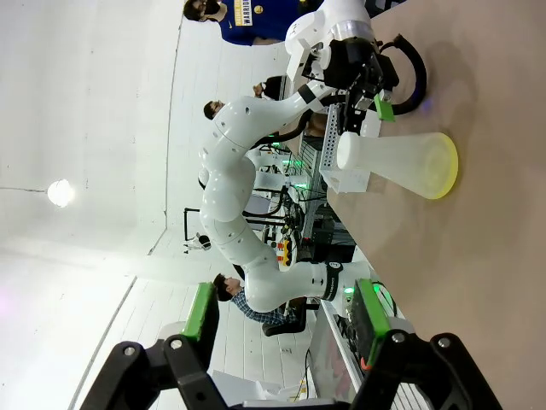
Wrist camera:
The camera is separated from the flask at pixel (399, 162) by 0.40 m.
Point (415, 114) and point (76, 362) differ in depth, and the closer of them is point (415, 114).
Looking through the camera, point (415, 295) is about 0.47 m away.
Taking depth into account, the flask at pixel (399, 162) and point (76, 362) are 2.80 m apart.
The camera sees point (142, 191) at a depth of 4.24 m.
